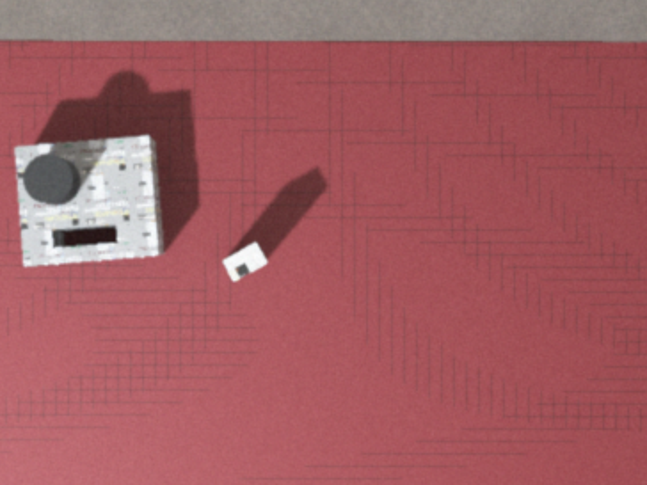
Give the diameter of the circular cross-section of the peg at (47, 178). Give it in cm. ~5.2 cm
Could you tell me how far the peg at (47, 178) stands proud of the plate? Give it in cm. ~5.0 cm
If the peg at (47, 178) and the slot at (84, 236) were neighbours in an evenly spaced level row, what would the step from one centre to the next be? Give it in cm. ~6.7 cm
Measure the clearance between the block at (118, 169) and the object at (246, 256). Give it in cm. ~7.1 cm
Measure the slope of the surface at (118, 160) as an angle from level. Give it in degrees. ~0°
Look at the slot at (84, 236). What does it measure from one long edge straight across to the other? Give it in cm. ~2.0 cm
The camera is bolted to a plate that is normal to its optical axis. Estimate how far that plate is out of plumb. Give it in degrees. ~86°
